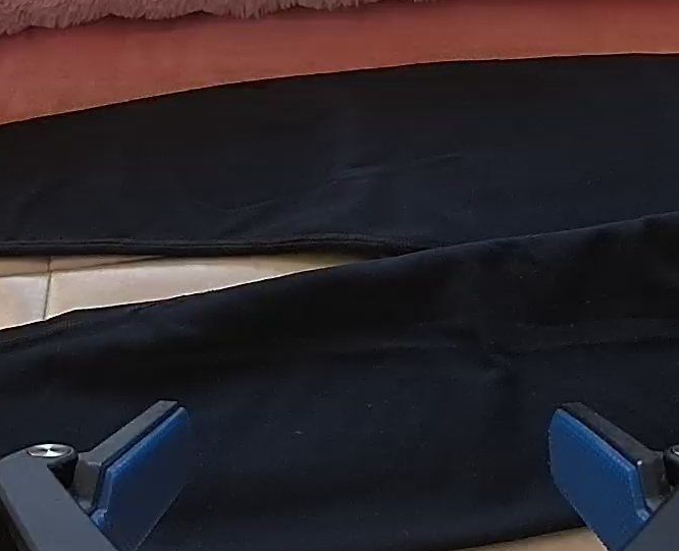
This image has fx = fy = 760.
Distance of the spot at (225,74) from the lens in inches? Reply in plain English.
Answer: The spot at (225,74) appears at a camera distance of 22.4 inches.
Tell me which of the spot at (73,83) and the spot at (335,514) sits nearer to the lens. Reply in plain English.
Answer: From the camera's viewpoint, the closer of the spot at (73,83) and the spot at (335,514) is the spot at (335,514).
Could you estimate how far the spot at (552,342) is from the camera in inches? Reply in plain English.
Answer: Along the camera's viewing axis, the spot at (552,342) is 14.9 inches out.
